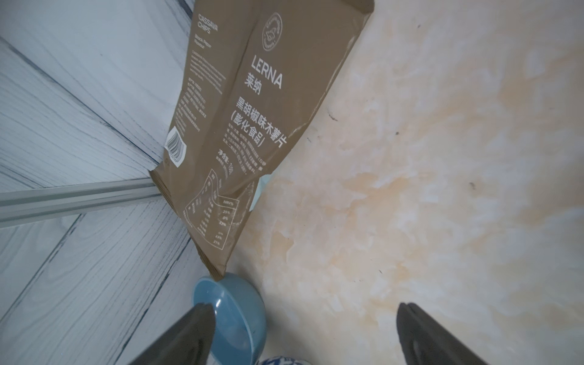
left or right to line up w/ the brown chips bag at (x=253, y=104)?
left
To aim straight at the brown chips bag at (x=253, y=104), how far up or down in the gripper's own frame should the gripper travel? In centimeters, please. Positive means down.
-7.1
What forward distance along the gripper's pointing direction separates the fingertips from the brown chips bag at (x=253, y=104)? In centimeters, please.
13.7
